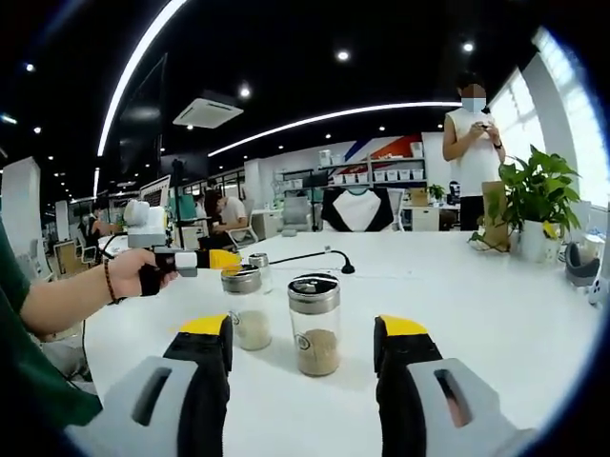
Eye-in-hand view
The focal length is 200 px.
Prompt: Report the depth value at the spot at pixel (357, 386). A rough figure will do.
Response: 17 cm

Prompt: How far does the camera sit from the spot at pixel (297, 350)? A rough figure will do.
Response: 20 cm

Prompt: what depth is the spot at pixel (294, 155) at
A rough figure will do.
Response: 575 cm

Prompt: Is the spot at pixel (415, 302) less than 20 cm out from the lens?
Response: No

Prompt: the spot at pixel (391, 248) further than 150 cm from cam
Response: No

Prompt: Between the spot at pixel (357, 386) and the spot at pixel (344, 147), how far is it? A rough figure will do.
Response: 569 cm

